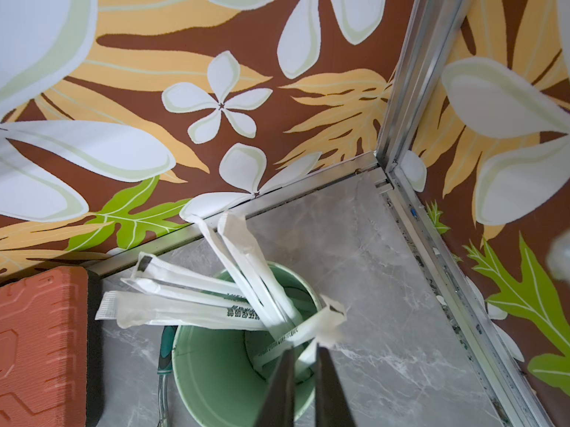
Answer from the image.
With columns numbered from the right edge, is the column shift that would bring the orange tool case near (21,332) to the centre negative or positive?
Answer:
negative
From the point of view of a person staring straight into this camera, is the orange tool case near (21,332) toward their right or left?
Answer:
right
